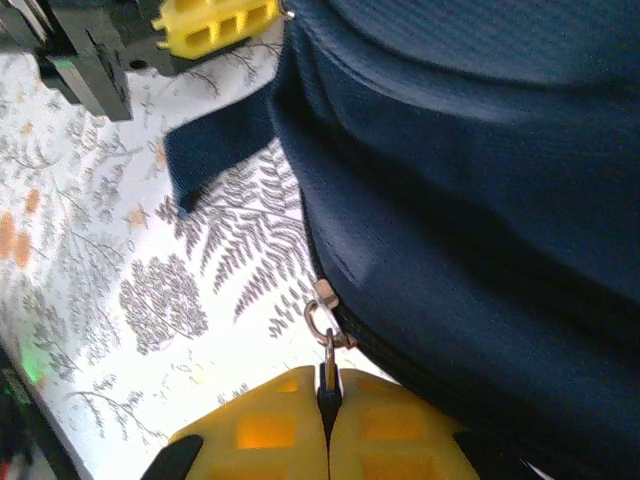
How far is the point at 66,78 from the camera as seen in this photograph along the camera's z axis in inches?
4.86

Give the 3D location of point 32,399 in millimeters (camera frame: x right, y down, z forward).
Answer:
(-206, 113, 274)

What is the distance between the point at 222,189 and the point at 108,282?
0.107m

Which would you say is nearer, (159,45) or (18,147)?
(159,45)

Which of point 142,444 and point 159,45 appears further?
point 142,444

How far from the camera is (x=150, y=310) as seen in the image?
209 millimetres

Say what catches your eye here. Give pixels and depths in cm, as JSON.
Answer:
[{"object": "loose navy strap", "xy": [215, 150], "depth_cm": 16.4}]

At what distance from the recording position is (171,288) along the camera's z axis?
20.1cm

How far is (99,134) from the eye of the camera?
25.5cm

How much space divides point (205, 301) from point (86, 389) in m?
0.121

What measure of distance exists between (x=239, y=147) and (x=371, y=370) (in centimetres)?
10.5

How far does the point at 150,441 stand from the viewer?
20.0 cm

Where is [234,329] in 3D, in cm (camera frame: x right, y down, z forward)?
(-3.9, 4.0, 17.4)

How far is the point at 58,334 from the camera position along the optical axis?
0.863 ft

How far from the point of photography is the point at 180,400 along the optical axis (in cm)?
19.0

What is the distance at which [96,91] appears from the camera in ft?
0.432

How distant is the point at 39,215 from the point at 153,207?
14.6 cm

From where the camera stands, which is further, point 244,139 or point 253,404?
point 244,139
